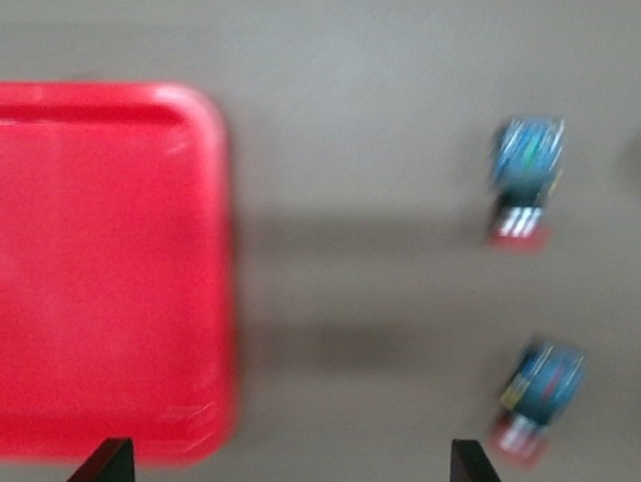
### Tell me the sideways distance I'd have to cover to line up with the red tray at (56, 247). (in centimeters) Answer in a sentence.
Compared with the fingertips, the red tray sits off to the side by 18.2cm to the left.

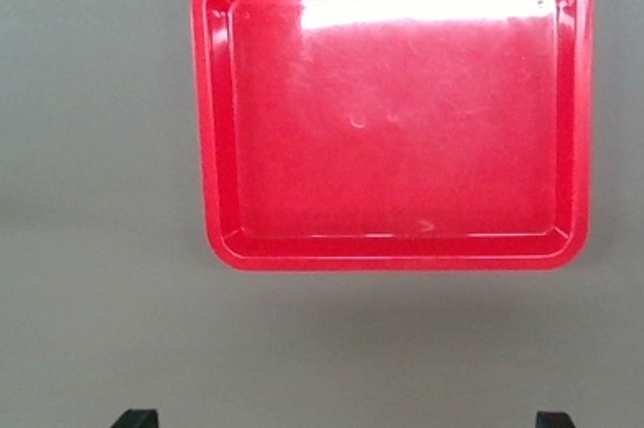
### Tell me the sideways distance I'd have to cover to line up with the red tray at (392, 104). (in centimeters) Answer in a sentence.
Compared with the fingertips, the red tray sits off to the side by 1.3cm to the right.

